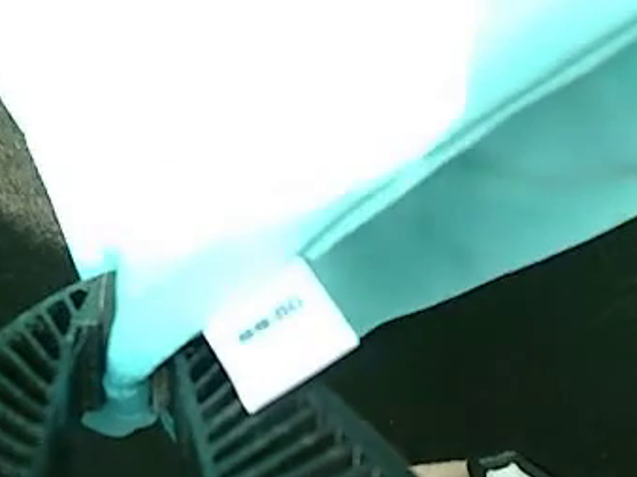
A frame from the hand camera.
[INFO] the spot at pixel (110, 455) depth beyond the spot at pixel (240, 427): 0.169 m.
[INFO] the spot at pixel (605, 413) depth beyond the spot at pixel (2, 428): 0.188 m.
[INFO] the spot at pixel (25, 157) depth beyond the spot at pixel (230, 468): 0.119 m.
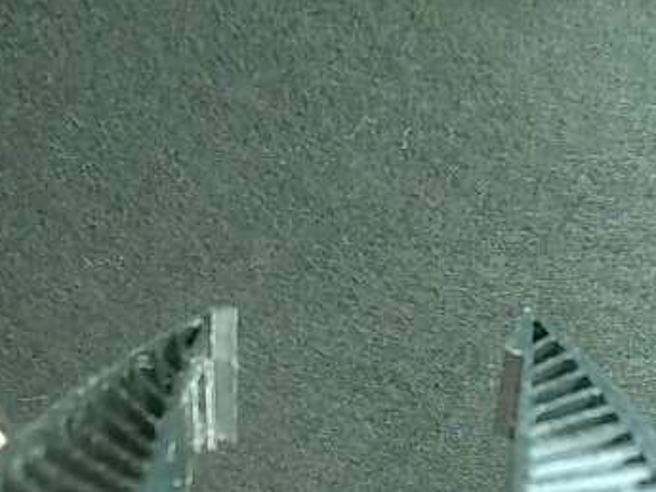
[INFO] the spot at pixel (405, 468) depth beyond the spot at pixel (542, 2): 0.032 m.
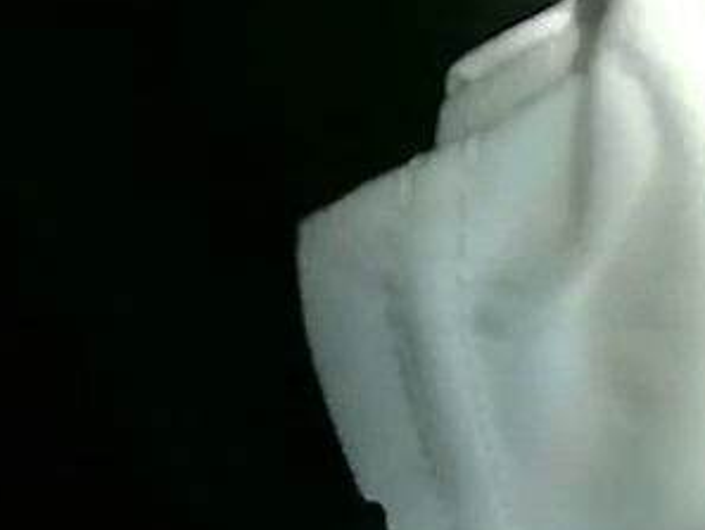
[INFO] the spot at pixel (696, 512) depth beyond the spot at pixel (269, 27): 0.028 m.
